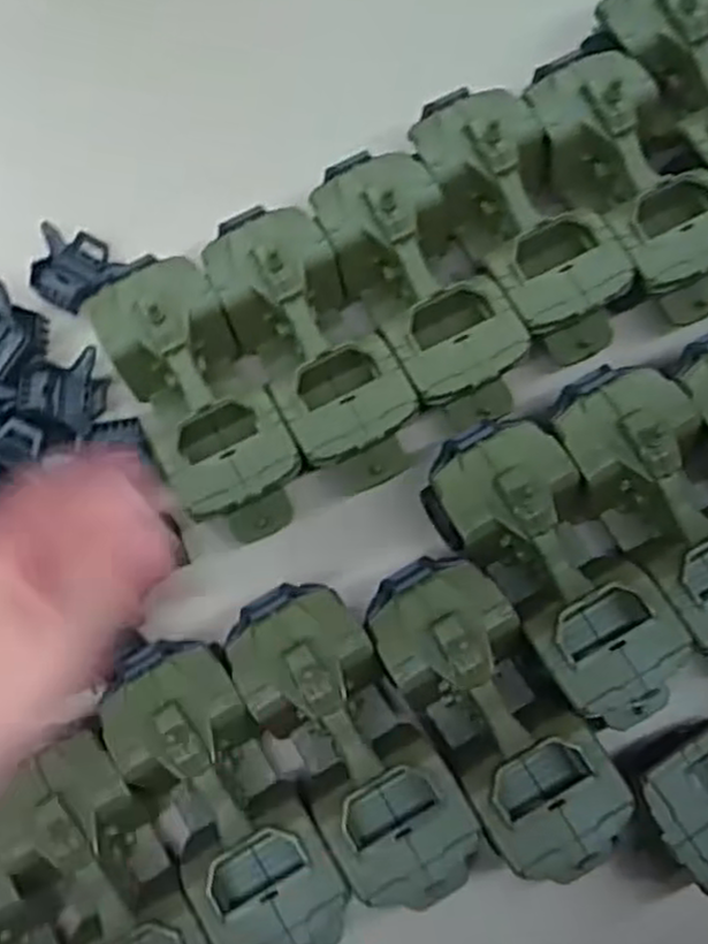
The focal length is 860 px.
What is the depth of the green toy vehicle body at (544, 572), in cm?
51.8
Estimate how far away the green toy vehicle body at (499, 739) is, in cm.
50.5
